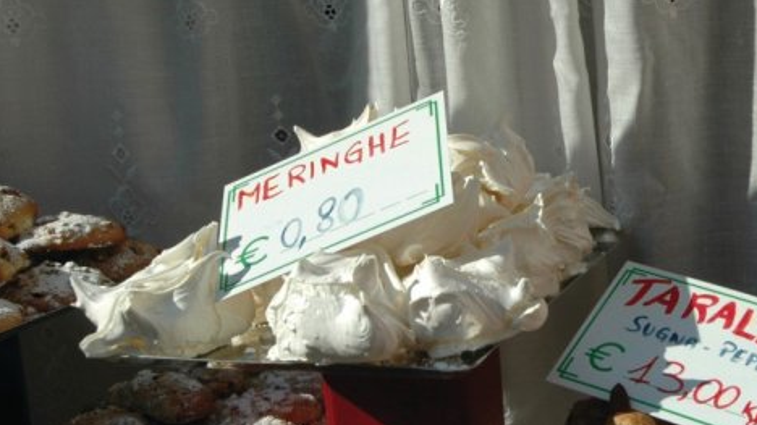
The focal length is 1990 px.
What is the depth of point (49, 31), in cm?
132.2
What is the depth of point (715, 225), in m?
1.237
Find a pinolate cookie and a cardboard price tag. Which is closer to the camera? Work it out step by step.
Pinolate cookie: pixel (70, 233), depth ~ 121.2 cm
Cardboard price tag: pixel (701, 359), depth ~ 105.5 cm
Comparison: 105.5 < 121.2
Closer to the camera: cardboard price tag
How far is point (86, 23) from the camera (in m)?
1.325
